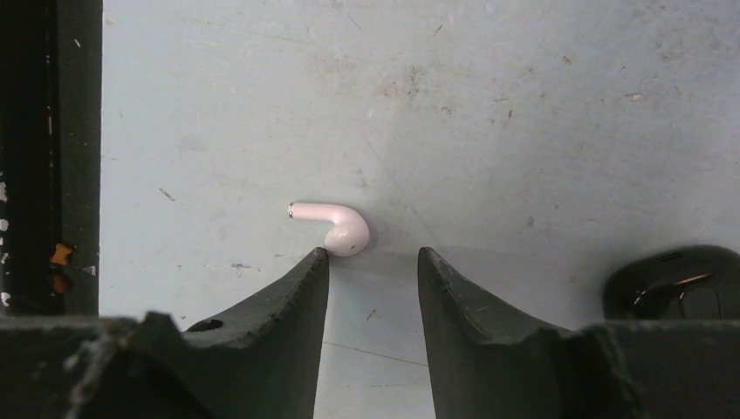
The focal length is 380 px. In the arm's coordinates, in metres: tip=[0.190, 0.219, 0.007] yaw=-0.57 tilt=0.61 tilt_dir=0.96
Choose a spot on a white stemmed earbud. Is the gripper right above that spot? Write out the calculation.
White stemmed earbud: pixel (347, 237)
Where the gripper would land: (371, 252)
Gap right in the image ≈ -0.009 m
Gap up in the image ≈ 0.007 m
Image right, in the arm's axes = (cos(yaw), sin(yaw)) = (cos(-0.57), sin(-0.57)) = (0.842, -0.540)
Image up, in the arm's axes = (-sin(yaw), cos(yaw)) = (0.540, 0.842)
Move = gap right · image right + gap up · image up = -0.009 · (0.842, -0.540) + 0.007 · (0.540, 0.842) = (-0.004, 0.011) m
Goal = tip + move = (0.190, 0.219) + (-0.004, 0.011) = (0.186, 0.230) m
Length of the move = √((-0.004)² + 0.011²) = 0.012 m
Lined up (within 0.02 m)? 0.012 < 0.02, so yes
